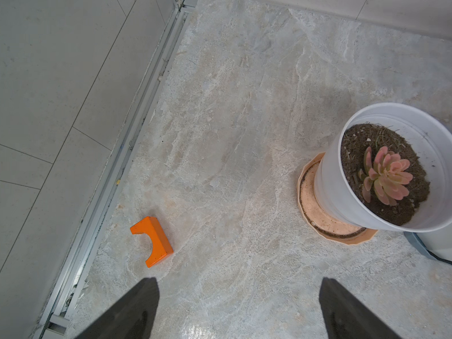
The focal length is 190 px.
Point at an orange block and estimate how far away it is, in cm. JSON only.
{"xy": [149, 227], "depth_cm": 26.5}
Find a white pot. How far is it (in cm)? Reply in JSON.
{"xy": [443, 160], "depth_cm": 20.9}
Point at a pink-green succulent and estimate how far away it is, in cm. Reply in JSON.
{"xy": [387, 177], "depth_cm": 21.1}
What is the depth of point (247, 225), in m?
0.30
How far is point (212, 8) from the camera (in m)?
0.41
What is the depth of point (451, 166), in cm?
20.2
